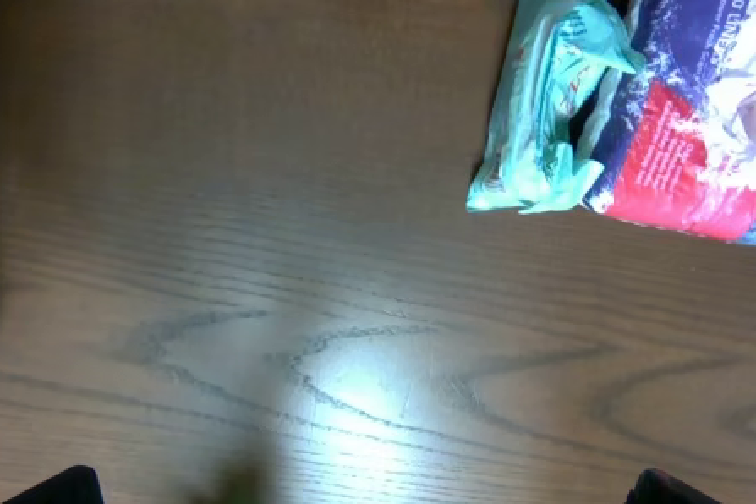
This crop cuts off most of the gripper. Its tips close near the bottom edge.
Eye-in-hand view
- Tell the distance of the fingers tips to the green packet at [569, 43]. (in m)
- approximately 0.236 metres
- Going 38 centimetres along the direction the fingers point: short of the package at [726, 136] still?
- no
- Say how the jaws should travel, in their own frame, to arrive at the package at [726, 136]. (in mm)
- right 169 millimetres, up 32 millimetres, forward 190 millimetres
